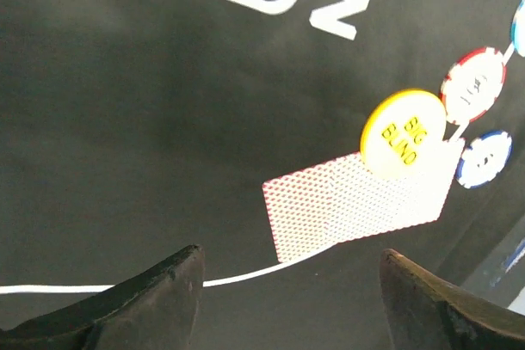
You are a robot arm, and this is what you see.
**how much do we shift the wrist sideways to center the fingers on the yellow BIG BLIND button
Use cm. Count left as positive.**
-6.1

**fingertips to the blue-and-white chip at [485, 155] under 30cm? Write 1 for yes and 0 for no.**
1

**How far does the hand have to reach forward to get level with the yellow BIG BLIND button? Use cm.**
7.8

